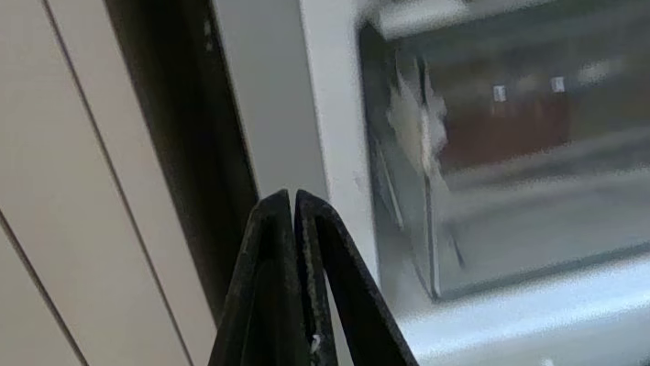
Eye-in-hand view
Prompt: is the spot at column 413, row 267 nearer to camera compared to the spot at column 182, row 333
Response: no

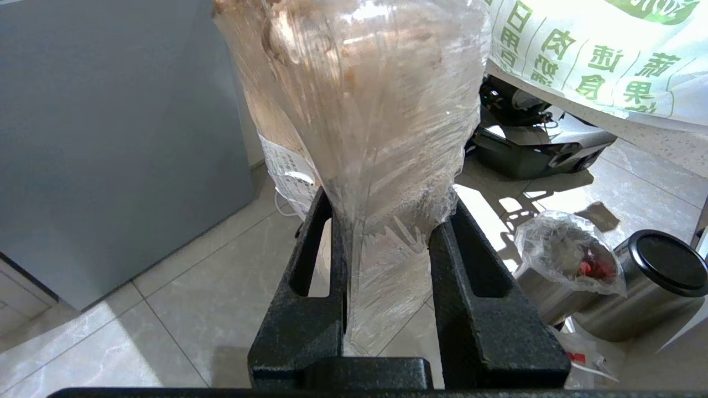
Prompt: is the spot at column 689, row 332 nearer to camera compared to the spot at column 623, row 108
Response: no

